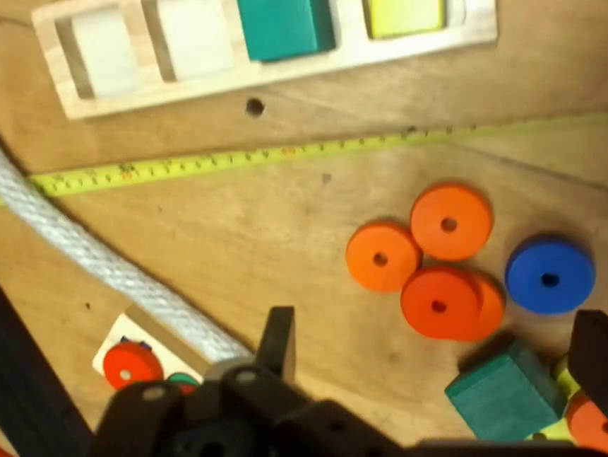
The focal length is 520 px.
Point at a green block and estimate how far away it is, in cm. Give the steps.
Position in the image: (287, 28)
Opposite edges: (243, 31), (334, 31)
Apparent size = 334 - 243 = 91 px
Actual size: about 3.7 cm
Distance = focal length * actual size / apparent size = 520 * 3.7 / 91 = 21.1 cm
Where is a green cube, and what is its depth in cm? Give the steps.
Position in the image: (505, 395)
Opposite edges: (467, 424), (548, 372)
Apparent size = sqrt((548 - 467)^2 + (424 - 372)^2) = 96 px
Actual size: about 4.6 cm
Distance = focal length * actual size / apparent size = 520 * 4.6 / 96 = 24.9 cm
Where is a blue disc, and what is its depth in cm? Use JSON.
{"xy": [549, 276], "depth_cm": 23.4}
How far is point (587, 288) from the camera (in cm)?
22.8
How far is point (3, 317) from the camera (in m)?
0.351
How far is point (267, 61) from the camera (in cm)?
21.9
